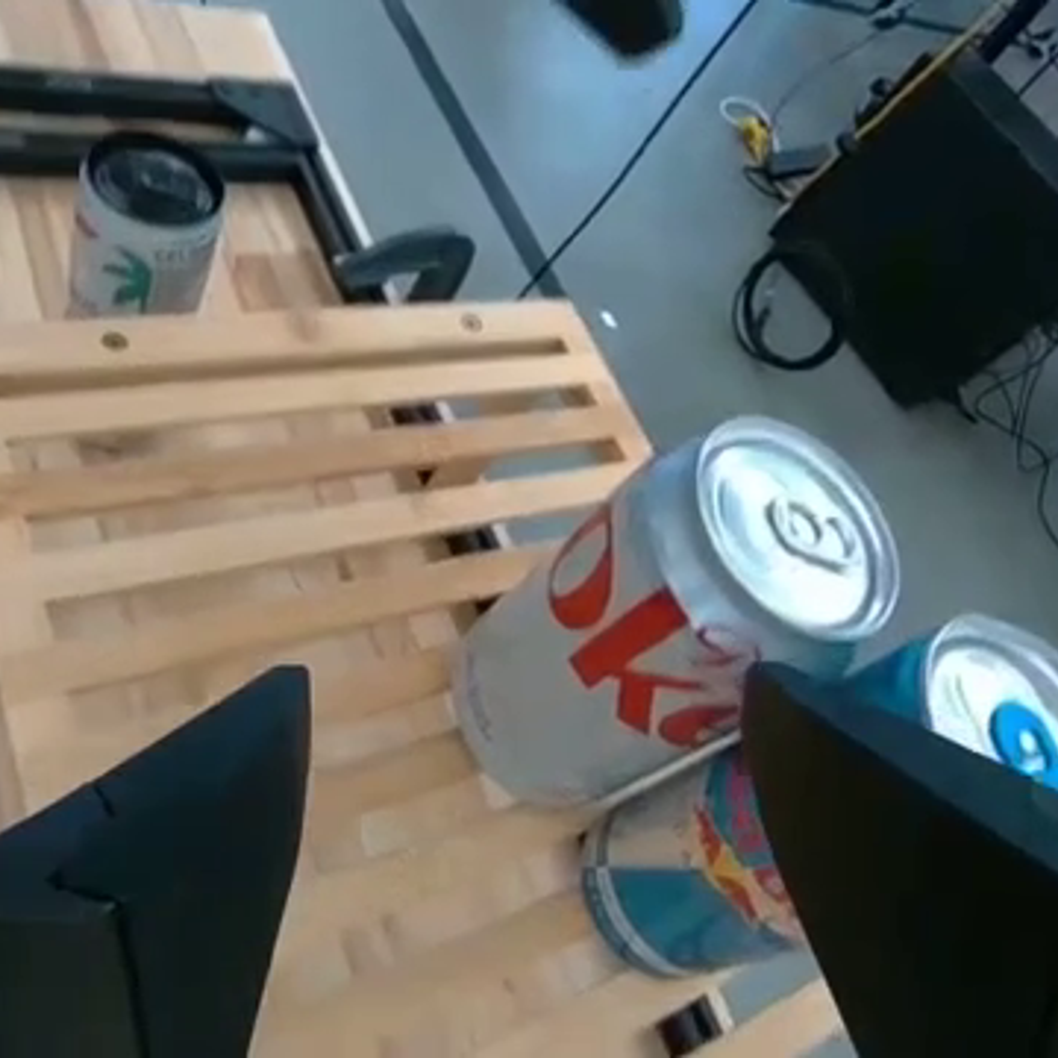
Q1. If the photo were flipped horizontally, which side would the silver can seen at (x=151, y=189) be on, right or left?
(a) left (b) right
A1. b

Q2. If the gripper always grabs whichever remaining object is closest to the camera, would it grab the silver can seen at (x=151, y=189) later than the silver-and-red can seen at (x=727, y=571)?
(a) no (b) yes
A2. b

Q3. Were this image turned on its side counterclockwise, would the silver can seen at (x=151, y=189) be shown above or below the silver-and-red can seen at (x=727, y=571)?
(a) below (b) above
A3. a

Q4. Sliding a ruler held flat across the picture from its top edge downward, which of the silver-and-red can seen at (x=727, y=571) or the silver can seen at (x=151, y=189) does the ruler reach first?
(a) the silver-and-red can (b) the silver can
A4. b

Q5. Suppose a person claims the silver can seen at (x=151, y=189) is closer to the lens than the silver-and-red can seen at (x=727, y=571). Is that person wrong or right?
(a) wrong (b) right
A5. a

